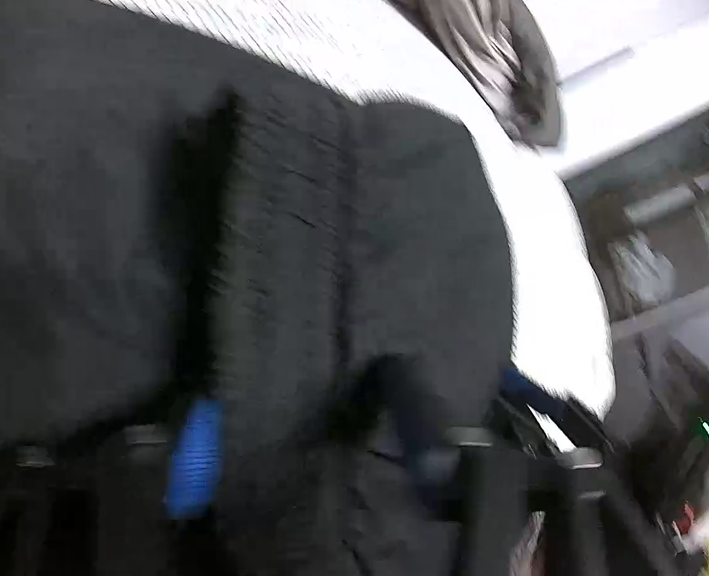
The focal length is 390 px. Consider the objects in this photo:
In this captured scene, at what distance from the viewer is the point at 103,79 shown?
11.5 cm

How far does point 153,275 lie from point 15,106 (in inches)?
3.19

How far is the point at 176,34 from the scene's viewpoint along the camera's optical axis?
14.9 centimetres

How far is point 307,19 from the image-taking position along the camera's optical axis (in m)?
0.275

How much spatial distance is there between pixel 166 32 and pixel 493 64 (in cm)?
76.4

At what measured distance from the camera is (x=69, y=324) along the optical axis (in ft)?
0.287

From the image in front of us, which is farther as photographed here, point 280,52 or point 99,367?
point 280,52

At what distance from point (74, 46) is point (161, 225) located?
9.3 centimetres

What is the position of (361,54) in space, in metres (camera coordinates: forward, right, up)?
(0.329, 0.012, 0.224)

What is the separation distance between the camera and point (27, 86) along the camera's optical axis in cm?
8.8

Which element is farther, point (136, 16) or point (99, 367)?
point (136, 16)

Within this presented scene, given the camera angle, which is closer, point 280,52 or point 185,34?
point 185,34

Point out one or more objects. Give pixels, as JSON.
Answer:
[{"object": "pants", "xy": [280, 220]}]

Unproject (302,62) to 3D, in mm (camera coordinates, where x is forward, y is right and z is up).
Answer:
(244, -34, 161)

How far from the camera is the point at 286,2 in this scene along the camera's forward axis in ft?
0.854

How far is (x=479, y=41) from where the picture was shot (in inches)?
24.45

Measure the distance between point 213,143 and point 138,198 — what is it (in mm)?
44

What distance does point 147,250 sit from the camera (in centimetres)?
11.3
